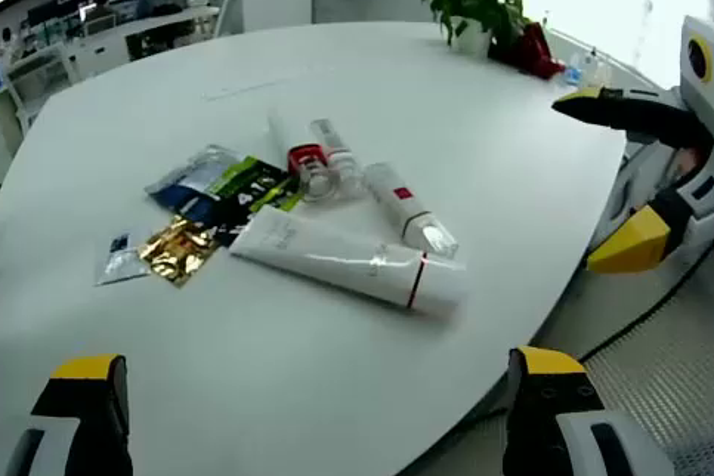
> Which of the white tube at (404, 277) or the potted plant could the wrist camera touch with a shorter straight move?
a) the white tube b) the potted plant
a
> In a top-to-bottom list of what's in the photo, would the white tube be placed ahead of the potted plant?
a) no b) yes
a
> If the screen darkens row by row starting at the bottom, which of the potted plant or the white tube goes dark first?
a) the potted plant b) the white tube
b
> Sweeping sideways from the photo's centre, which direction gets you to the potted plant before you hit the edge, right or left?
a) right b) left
a
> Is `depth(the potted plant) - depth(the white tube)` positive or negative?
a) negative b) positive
b
